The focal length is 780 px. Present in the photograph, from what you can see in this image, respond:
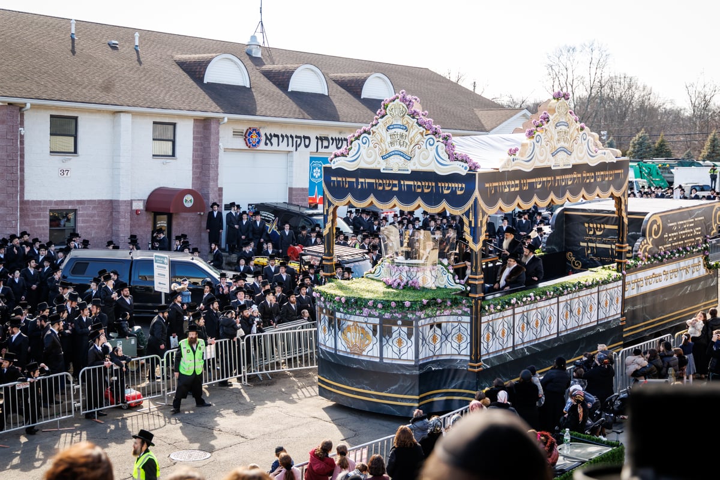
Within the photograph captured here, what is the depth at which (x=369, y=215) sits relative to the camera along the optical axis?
32.1 m

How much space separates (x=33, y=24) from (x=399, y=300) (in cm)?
2240

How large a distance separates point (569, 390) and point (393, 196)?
14.4 ft

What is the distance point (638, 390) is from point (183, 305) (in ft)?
53.5

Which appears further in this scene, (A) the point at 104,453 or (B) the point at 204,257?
(B) the point at 204,257

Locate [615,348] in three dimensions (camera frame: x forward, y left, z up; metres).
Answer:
(16.88, -5.51, -2.34)

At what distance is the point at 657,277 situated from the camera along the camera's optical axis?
18297 millimetres

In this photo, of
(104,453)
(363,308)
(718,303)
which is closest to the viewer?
(104,453)

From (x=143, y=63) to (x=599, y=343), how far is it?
21002 mm

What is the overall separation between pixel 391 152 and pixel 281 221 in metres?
15.3

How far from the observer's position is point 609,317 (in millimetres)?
16625

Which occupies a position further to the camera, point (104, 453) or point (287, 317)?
point (287, 317)

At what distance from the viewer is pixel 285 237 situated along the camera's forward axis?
26219 millimetres

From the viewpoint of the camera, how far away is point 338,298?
43.9ft

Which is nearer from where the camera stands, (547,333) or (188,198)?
(547,333)

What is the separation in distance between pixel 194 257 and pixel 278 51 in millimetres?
21831

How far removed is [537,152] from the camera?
1405cm

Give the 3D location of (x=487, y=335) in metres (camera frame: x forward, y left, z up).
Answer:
(13.30, -2.17, -1.62)

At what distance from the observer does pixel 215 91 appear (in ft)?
99.0

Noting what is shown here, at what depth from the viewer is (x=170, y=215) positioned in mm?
27797

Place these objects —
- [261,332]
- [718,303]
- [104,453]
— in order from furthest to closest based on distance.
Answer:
1. [718,303]
2. [261,332]
3. [104,453]

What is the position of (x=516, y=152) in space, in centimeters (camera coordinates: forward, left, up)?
(1349, -271, 152)

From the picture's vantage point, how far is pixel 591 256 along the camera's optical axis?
19.4 meters
